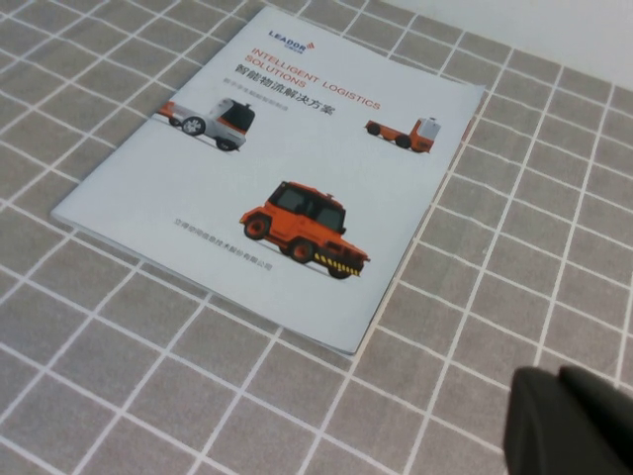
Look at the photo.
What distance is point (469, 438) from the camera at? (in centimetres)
It's about 33.6 centimetres away.
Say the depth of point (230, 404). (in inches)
I'd say 13.0 inches.
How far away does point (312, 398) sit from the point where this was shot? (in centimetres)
33.8 centimetres, roughly.
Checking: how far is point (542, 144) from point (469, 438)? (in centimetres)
Somewhere around 27.4 centimetres.
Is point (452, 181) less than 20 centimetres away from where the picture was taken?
no
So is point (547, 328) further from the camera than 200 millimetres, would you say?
yes
